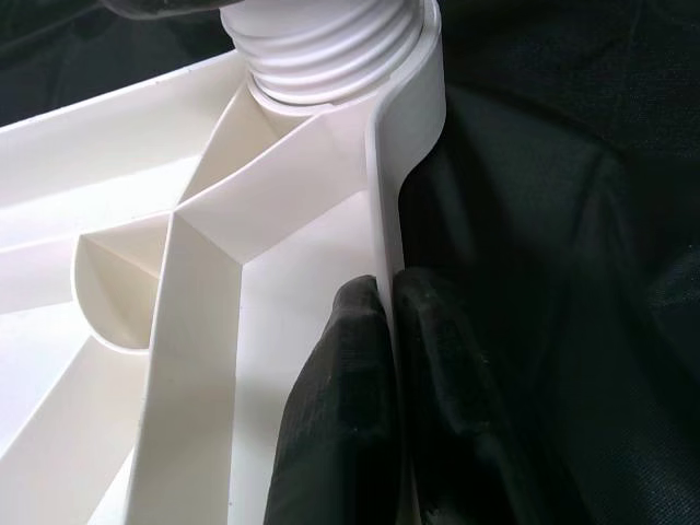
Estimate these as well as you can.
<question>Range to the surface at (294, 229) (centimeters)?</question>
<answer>14.6 centimeters</answer>
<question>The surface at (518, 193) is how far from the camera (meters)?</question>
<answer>0.121 meters</answer>
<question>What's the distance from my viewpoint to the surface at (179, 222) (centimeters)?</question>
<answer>13.1 centimeters</answer>
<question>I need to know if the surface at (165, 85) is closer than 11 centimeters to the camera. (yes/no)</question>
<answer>no</answer>
